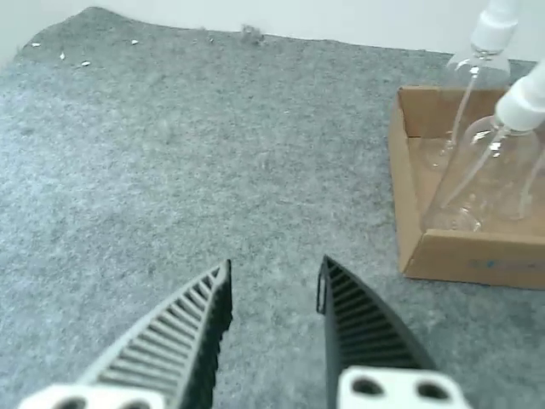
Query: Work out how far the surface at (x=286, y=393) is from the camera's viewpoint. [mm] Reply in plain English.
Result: Relative to the camera, the surface at (x=286, y=393) sits at a depth of 243 mm.
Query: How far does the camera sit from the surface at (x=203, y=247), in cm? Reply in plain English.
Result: The estimated depth of the surface at (x=203, y=247) from the camera is 31.5 cm.
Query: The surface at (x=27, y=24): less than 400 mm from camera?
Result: No.
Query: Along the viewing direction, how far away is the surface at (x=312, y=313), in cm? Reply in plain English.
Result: The camera sees the surface at (x=312, y=313) at a depth of 27.3 cm.
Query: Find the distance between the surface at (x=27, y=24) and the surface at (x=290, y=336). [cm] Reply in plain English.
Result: The real-world distance between the surface at (x=27, y=24) and the surface at (x=290, y=336) is approximately 70.0 cm.
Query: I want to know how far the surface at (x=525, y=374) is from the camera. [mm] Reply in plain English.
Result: From where the picture was taken, the surface at (x=525, y=374) is about 234 mm away.
